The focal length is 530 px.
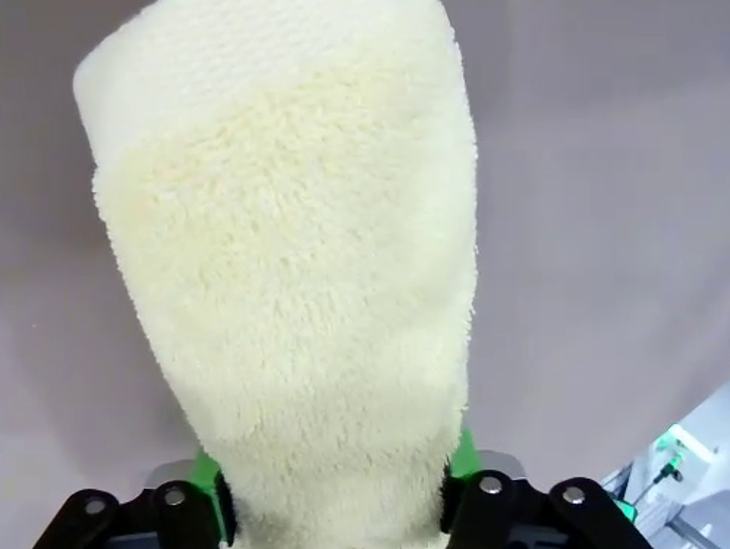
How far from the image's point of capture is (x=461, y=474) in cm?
11.7

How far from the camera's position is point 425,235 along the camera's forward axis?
10.2 centimetres

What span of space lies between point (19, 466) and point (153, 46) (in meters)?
0.142

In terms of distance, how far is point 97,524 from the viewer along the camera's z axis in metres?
0.087

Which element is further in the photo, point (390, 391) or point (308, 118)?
point (390, 391)

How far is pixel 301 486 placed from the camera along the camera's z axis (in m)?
0.111

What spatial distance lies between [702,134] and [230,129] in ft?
0.829

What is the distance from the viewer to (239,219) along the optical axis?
9.2cm

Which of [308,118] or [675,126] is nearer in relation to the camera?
[308,118]

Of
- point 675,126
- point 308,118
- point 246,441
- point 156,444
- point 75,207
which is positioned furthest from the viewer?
point 675,126

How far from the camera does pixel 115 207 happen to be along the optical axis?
0.093 meters

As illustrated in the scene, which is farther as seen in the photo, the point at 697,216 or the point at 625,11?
the point at 697,216

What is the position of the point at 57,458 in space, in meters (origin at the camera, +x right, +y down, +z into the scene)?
(-0.100, 0.061, 0.146)

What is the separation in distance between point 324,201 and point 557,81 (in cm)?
13.3

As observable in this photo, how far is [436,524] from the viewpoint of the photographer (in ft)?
0.399

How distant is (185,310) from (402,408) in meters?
0.049

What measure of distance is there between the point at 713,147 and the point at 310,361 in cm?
25.8

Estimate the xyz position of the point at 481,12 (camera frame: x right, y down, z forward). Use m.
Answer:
(0.040, -0.087, 0.160)

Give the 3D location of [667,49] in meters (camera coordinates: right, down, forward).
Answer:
(0.142, -0.103, 0.204)

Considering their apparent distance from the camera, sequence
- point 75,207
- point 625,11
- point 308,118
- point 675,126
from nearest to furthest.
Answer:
point 308,118
point 75,207
point 625,11
point 675,126

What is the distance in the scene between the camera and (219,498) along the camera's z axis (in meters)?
0.106

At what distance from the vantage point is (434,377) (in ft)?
0.367

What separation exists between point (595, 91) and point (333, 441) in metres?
0.169
